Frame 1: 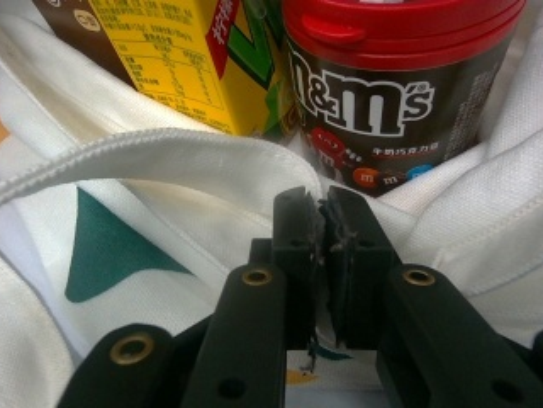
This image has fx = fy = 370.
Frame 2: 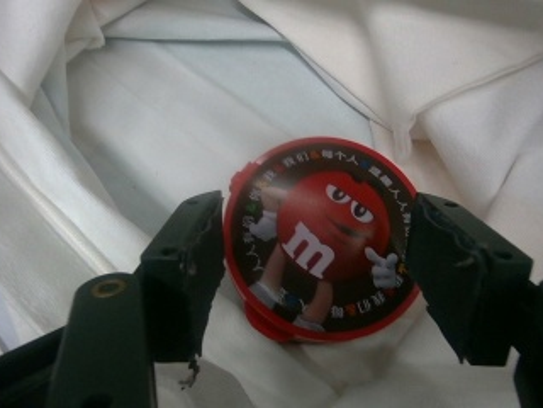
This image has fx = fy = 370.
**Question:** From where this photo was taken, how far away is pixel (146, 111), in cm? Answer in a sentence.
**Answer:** From where the picture was taken, pixel (146, 111) is about 20.8 centimeters away.

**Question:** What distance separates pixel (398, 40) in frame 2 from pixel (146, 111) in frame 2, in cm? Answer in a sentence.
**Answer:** The distance separating pixel (398, 40) in frame 2 and pixel (146, 111) in frame 2 is roughly 13.6 centimeters.

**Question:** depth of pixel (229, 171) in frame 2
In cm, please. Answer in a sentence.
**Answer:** Relative to the camera, pixel (229, 171) in frame 2 sits at a depth of 19.8 centimeters.

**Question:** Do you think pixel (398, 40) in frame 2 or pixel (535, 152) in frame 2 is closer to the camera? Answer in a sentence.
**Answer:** Comparing pixel (398, 40) in frame 2 and pixel (535, 152) in frame 2, the smaller distance from the camera belongs to pixel (535, 152) in frame 2.

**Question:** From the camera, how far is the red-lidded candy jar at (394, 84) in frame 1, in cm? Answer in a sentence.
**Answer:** The red-lidded candy jar at (394, 84) in frame 1 lies at roughly 9.4 centimeters from the camera.

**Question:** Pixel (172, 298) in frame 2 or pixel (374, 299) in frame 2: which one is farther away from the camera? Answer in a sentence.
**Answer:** Of the pair pixel (172, 298) in frame 2 and pixel (374, 299) in frame 2, the one farther out is pixel (374, 299) in frame 2.

